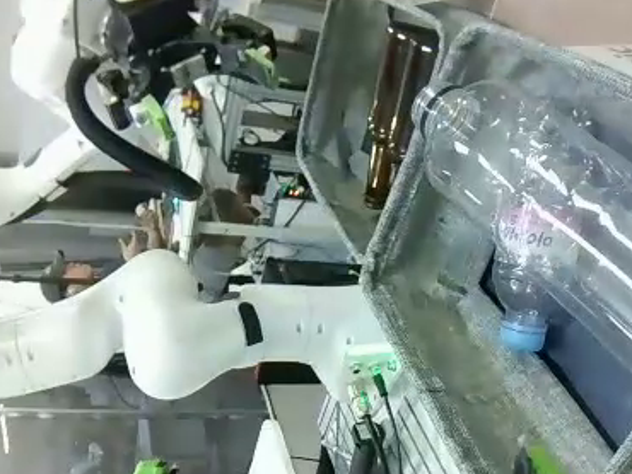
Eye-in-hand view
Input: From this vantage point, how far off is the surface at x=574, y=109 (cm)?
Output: 40.5
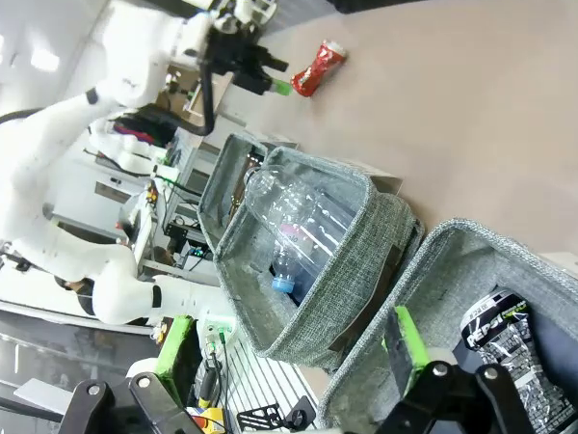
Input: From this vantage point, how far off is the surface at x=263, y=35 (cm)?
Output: 429.2
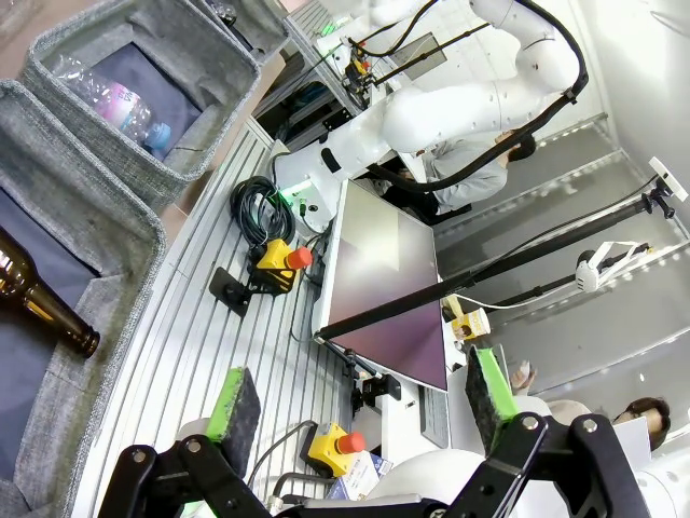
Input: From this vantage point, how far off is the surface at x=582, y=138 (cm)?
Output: 320.6
